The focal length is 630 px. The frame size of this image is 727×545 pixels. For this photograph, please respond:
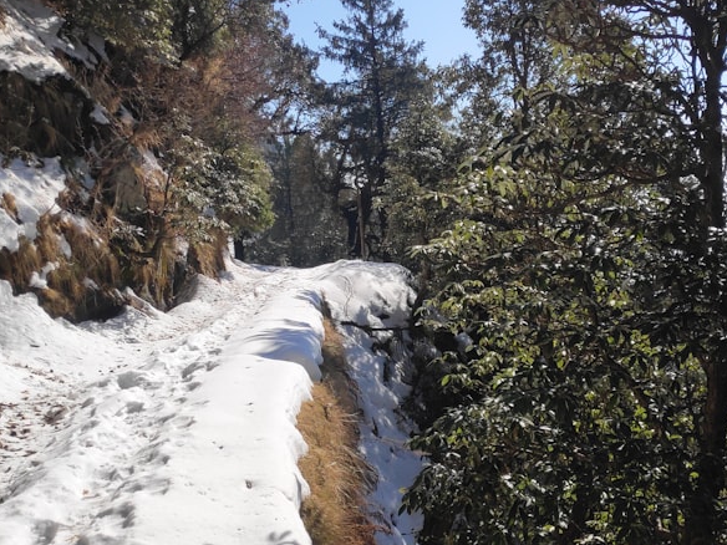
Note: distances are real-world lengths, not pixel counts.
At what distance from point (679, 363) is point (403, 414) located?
8.68m

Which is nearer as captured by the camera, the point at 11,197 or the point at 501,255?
the point at 501,255

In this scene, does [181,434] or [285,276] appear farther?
[285,276]

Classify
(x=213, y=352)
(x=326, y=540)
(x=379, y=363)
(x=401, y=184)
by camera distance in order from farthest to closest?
1. (x=401, y=184)
2. (x=379, y=363)
3. (x=213, y=352)
4. (x=326, y=540)

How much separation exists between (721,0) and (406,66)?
90.3 feet

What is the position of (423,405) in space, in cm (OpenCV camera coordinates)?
(128, 275, 1298)

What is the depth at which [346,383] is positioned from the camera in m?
11.2

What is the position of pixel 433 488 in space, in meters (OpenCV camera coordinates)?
(0.58, 1.75, 5.05)

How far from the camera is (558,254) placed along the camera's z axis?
198 inches

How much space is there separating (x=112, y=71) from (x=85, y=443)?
12.5 m

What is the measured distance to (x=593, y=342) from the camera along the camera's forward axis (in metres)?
5.02

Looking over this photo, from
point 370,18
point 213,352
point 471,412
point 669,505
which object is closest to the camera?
point 669,505

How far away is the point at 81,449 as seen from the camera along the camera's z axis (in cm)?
631

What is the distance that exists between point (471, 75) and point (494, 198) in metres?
14.4

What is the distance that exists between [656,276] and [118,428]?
18.4 ft

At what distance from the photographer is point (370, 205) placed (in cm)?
3269

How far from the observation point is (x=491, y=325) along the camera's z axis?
17.3 feet

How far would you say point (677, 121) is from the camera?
471 cm

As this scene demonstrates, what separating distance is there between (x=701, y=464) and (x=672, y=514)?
0.61 metres

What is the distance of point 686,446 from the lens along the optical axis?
5133 mm

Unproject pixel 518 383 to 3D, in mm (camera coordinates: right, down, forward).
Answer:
(1244, 891, 4909)

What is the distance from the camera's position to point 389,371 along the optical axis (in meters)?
13.5

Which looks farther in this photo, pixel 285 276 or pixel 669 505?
pixel 285 276
